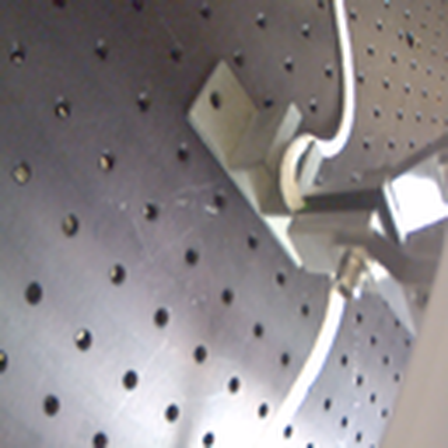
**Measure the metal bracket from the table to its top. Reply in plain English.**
It's 1.1 in tall.

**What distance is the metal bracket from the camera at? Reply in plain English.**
It's about 6.6 in away.

